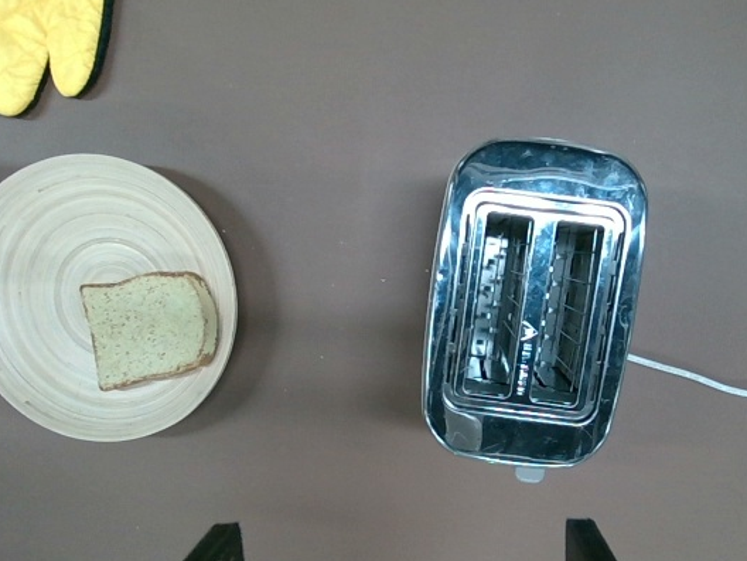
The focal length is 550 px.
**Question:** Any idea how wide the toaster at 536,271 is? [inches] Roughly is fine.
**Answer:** 6

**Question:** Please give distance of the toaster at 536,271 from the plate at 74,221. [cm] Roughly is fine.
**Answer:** 50

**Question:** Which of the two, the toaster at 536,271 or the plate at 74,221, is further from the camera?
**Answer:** plate

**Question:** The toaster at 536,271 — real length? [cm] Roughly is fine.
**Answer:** 25

